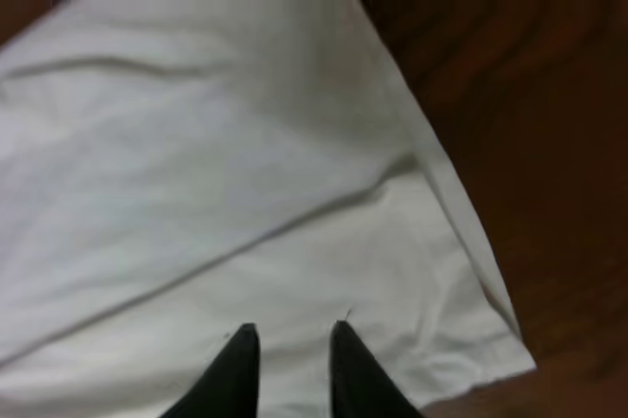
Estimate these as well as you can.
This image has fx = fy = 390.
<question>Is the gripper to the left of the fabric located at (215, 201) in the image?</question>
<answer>no</answer>
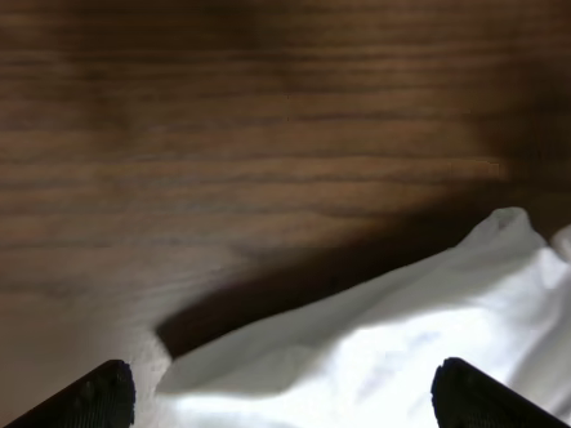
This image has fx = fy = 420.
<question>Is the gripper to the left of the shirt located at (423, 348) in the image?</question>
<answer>yes</answer>
